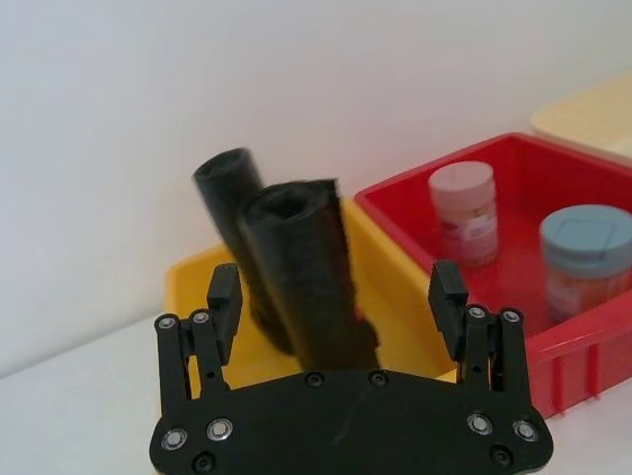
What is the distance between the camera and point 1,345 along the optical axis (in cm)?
41.0

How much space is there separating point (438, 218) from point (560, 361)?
18.5cm

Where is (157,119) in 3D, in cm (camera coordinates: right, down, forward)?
(-13.9, -10.3, 38.8)

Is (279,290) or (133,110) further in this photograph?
(133,110)

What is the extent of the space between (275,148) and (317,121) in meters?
0.050

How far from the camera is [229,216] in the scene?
30.0cm

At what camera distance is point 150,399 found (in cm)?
37.3

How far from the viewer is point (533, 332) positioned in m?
0.329

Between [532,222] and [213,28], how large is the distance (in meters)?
0.359

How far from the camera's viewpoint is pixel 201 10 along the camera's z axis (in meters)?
0.375

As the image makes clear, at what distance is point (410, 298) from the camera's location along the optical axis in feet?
1.068

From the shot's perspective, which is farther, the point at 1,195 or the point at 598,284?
the point at 1,195

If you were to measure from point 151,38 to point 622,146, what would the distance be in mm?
512

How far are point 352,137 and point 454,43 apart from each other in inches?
5.85

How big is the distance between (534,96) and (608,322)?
1.240 ft

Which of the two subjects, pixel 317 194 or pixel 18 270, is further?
pixel 18 270

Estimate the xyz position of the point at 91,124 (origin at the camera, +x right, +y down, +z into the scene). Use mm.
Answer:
(-188, -94, 372)

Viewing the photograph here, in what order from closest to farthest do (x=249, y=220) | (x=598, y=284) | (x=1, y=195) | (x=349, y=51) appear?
1. (x=249, y=220)
2. (x=598, y=284)
3. (x=1, y=195)
4. (x=349, y=51)

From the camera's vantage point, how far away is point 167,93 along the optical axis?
38.5cm

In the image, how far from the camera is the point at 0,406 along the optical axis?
0.402m

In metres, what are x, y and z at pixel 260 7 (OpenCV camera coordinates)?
(-0.049, -0.202, 0.389)

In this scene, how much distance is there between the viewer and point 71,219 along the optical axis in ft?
1.272

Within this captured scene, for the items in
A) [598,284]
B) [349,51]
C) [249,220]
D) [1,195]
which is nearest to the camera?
[249,220]
